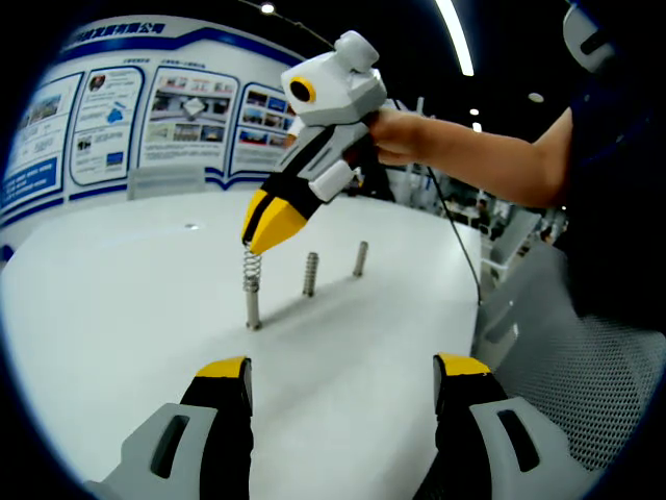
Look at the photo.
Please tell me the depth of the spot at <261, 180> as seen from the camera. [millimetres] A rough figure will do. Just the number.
2403
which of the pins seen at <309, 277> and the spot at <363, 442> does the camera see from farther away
pins seen at <309, 277>
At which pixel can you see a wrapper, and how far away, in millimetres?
Wrapper not visible.
